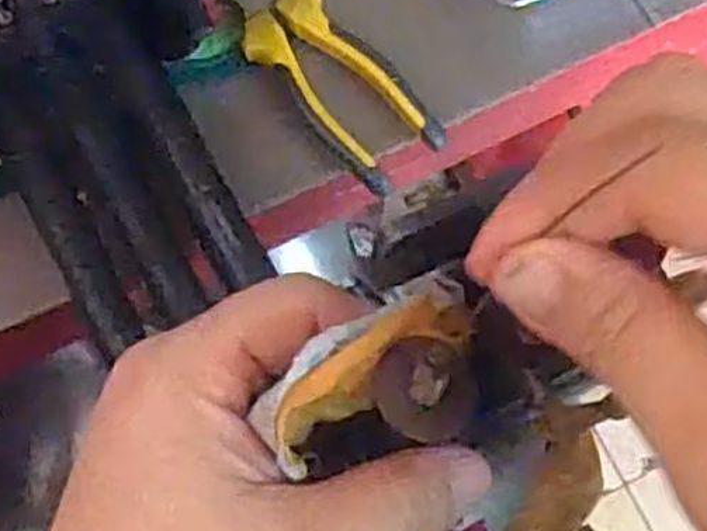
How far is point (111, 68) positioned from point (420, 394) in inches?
13.91

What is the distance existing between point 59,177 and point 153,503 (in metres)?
0.33

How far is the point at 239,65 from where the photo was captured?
590 millimetres

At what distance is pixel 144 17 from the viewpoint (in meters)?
0.55

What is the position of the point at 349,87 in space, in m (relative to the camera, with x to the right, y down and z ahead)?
(-0.002, -0.103, 0.583)

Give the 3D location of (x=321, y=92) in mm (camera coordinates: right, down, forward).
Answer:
(-19, -100, 580)

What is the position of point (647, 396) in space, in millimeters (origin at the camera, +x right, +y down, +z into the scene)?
(59, 26, 202)

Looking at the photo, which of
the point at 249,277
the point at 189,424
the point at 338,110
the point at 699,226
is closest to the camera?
the point at 699,226

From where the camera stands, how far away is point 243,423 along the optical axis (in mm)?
259

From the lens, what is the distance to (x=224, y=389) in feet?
0.85

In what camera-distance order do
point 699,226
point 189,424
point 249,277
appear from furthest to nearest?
point 249,277 > point 189,424 > point 699,226

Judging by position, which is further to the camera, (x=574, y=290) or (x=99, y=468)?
(x=99, y=468)

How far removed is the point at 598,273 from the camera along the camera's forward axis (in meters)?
0.21

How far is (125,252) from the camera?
534 mm

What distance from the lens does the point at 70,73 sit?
547 millimetres

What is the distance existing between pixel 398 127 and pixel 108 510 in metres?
0.37

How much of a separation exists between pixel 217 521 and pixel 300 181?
0.37 m

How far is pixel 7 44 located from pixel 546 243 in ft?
1.35

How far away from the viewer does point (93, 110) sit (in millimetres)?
547

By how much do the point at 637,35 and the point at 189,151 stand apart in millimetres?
292

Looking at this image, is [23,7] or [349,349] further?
[23,7]

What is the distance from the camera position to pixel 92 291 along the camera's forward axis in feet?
1.73

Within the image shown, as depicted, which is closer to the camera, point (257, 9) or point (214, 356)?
point (214, 356)
